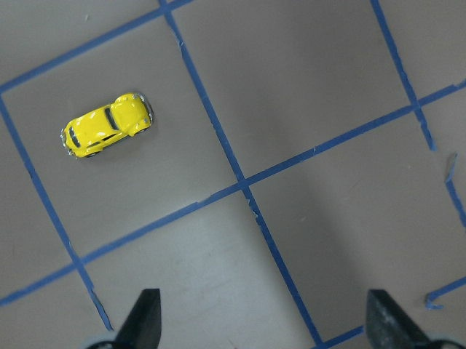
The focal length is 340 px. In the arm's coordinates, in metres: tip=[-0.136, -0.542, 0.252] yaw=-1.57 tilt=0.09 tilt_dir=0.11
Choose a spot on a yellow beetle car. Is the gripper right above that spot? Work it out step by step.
Yellow beetle car: pixel (125, 118)
Spot straight below the gripper: (248, 214)
Offset right in the picture ≈ -0.142 m
Offset up in the picture ≈ 0.122 m
Picture right, in the arm's axes = (cos(yaw), sin(yaw)) = (cos(-1.57), sin(-1.57)) = (0.001, -1.000)
Picture up, in the arm's axes = (-sin(yaw), cos(yaw)) = (1.000, 0.001)
Move = offset right × picture right + offset up × picture up = -0.142 × (0.001, -1.000) + 0.122 × (1.000, 0.001) = (0.122, 0.142) m
Goal = tip + move = (-0.136, -0.542) + (0.122, 0.142) = (-0.014, -0.400) m
Distance to move = √(0.122² + 0.142²) = 0.187 m
Lined up (within 0.02 m)? 0.187 ≥ 0.02, so no
